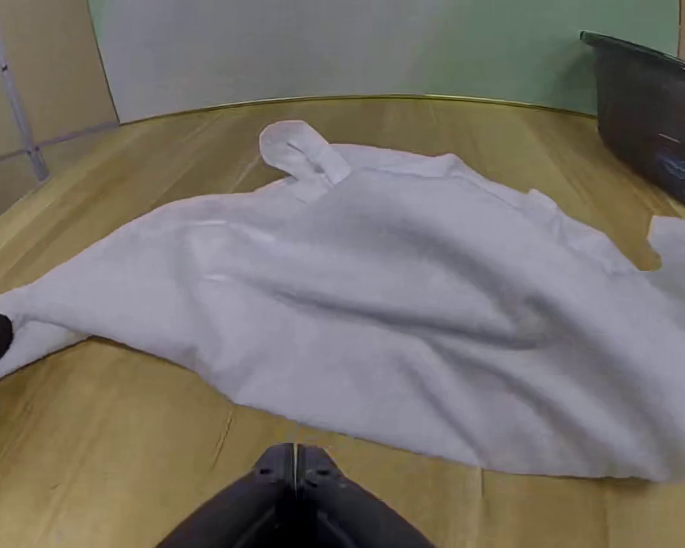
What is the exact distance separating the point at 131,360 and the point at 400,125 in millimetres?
433

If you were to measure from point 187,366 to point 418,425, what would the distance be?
0.128 meters

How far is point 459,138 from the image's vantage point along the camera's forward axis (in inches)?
17.10

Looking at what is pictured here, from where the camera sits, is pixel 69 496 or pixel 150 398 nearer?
pixel 69 496

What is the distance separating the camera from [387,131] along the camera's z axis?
1.514 ft

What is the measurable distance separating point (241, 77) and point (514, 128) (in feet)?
1.574

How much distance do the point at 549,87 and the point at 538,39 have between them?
0.084 metres

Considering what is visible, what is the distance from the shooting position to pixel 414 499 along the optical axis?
0.435 feet

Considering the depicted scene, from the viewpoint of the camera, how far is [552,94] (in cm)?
52.8

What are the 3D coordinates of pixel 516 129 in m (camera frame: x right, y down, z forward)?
(0.249, -0.203, 0.464)

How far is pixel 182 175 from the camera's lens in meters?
0.411

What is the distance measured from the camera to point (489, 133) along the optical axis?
0.451 metres

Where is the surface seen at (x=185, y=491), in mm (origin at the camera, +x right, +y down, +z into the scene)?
(-68, 97, 136)

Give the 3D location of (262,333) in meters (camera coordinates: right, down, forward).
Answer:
(-0.044, 0.033, 0.199)

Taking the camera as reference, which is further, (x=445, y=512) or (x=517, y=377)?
(x=517, y=377)

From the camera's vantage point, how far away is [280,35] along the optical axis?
0.556 metres

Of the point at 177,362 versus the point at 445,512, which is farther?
the point at 177,362

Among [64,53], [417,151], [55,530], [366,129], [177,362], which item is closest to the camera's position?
[55,530]

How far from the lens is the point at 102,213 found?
357 mm

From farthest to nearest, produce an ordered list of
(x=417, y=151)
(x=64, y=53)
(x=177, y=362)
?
1. (x=64, y=53)
2. (x=417, y=151)
3. (x=177, y=362)

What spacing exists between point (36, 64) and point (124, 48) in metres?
0.316

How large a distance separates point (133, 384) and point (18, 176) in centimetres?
120.3

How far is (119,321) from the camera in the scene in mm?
206
